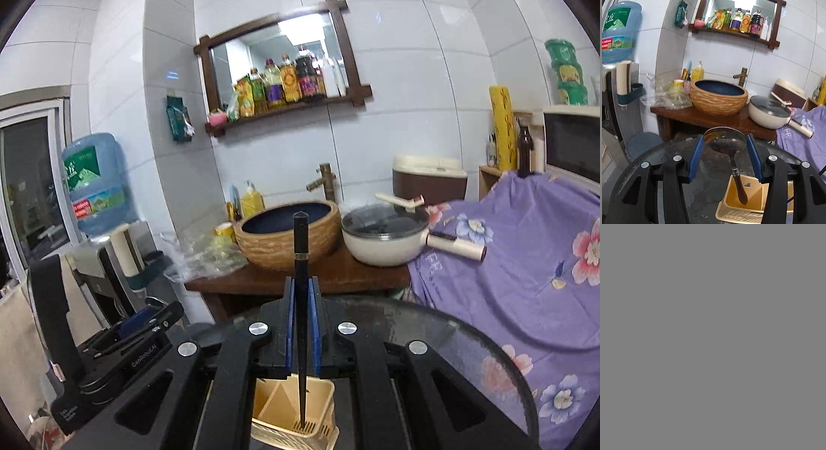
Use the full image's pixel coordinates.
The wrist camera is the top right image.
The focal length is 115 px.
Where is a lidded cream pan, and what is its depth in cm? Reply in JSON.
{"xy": [769, 113], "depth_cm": 58.6}
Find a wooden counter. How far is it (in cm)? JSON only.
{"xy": [696, 116], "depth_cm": 63.7}
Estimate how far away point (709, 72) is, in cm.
96.0
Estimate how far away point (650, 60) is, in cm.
54.7
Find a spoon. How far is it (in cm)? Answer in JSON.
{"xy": [726, 142], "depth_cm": 11.4}
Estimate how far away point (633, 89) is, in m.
0.494
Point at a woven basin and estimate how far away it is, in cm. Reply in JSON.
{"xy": [718, 98], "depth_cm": 58.5}
